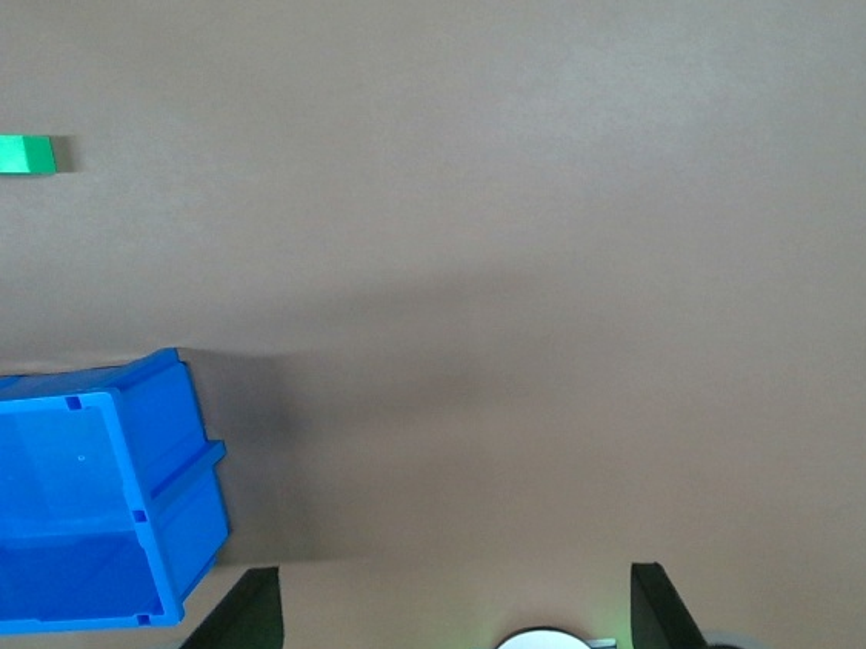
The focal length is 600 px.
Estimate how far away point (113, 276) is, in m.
0.644
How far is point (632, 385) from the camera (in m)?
0.643
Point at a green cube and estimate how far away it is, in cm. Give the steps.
Location: (25, 156)
Edges: (28, 136), (28, 174)
Size in pixels = 174 − 136 = 38 px
True size ≈ 3.6 cm
Depth = focal length × true size ÷ size in pixels = 600 × 3.6 ÷ 38 = 56.8 cm
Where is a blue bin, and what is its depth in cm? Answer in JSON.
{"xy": [114, 526], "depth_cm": 72.8}
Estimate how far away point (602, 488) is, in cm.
68.3
